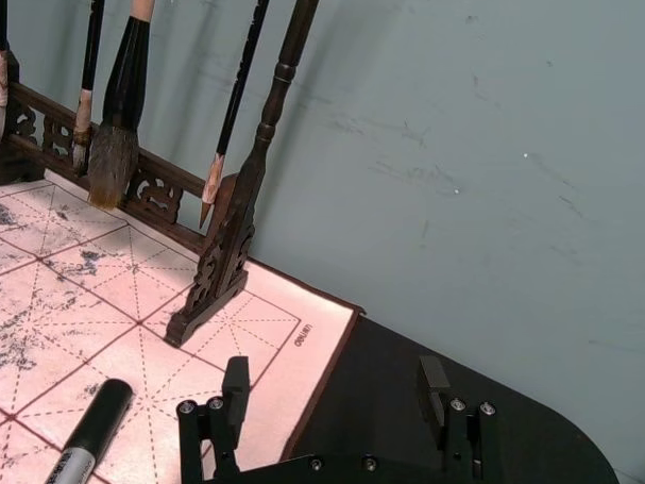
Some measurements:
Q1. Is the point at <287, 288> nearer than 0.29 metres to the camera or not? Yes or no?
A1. No

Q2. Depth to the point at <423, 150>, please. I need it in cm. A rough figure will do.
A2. It's about 37 centimetres away.

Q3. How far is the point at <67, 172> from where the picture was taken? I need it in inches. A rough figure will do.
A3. Estimated at 14 inches.

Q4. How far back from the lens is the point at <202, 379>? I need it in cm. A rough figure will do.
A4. I'd say 29 centimetres.

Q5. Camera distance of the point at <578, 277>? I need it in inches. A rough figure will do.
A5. It's 14 inches away.

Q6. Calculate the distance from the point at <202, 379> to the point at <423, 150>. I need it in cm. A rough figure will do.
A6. Roughly 26 centimetres in a straight line.

